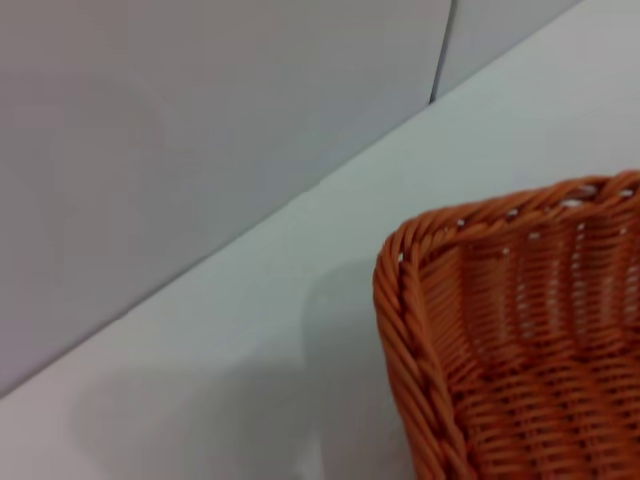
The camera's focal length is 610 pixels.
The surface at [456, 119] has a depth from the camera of 0.421 m.
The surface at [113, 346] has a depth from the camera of 0.337 m.
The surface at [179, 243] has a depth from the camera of 0.344 m.
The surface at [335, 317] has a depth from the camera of 0.342 m.
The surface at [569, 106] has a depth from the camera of 0.434 m.
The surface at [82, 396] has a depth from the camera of 0.323 m.
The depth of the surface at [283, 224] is 0.376 m.
